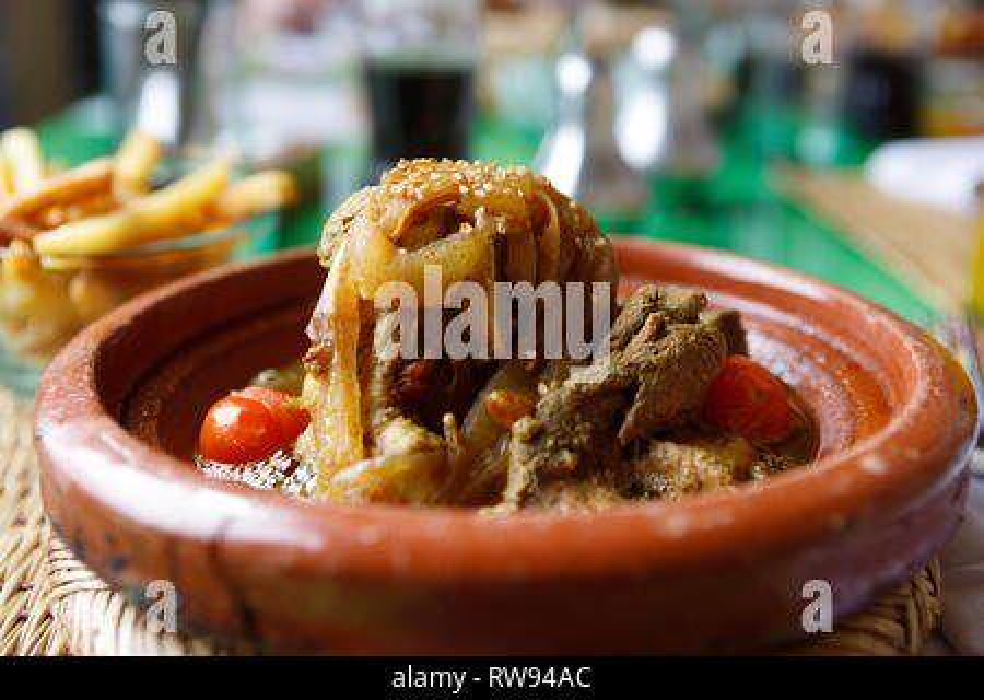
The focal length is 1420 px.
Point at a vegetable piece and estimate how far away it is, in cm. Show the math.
Pixel: (250, 425)
Opposite edges: (200, 442), (302, 410)
Apparent size = sqrt((302 - 200)^2 + (442 - 410)^2) = 107 px
Actual size: about 3.1 cm
Distance from the camera = focal length * actual size / apparent size = 1420 * 3.1 / 107 = 41.1 cm
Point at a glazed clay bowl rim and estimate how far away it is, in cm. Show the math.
Pixel: (514, 539)
Opposite edges: (42, 467), (961, 467)
Apparent size = 961 - 42 = 919 px
Actual size: about 21.3 cm
Distance from the camera = focal length * actual size / apparent size = 1420 * 21.3 / 919 = 32.9 cm
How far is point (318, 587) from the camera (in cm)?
32.2
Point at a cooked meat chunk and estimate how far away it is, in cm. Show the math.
Pixel: (617, 401)
Opposite edges: (506, 502), (703, 305)
Apparent size = sqrt((703 - 506)^2 + (502 - 305)^2) = 279 px
Actual size: about 7.7 cm
Distance from the camera = focal length * actual size / apparent size = 1420 * 7.7 / 279 = 39.2 cm
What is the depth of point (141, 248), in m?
0.502
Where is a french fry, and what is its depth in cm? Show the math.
Pixel: (138, 217)
Opposite edges: (40, 254), (228, 180)
Apparent size = sqrt((228 - 40)^2 + (254 - 180)^2) = 202 px
Actual size: about 7.3 cm
Distance from the camera = focal length * actual size / apparent size = 1420 * 7.3 / 202 = 51.3 cm
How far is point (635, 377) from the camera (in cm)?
39.6
